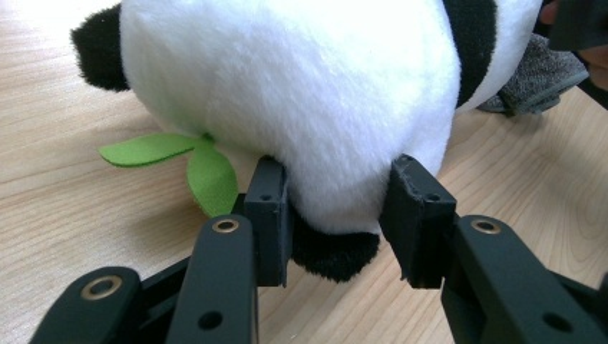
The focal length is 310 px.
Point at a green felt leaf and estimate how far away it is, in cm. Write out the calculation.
Location: (211, 175)
Opposite edges: (191, 187), (231, 167)
Apparent span = √((231 − 191)² + (187 − 167)²) = 45 px
True span ≈ 1.4 cm
Depth = focal length × true span / apparent span = 310 × 1.4 / 45 = 9.6 cm
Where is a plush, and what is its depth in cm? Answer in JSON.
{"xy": [326, 85], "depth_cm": 7.9}
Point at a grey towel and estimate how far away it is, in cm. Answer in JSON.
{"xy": [549, 72], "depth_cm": 26.9}
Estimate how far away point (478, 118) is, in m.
0.278
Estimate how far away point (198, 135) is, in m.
0.104
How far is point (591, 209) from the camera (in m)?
0.260
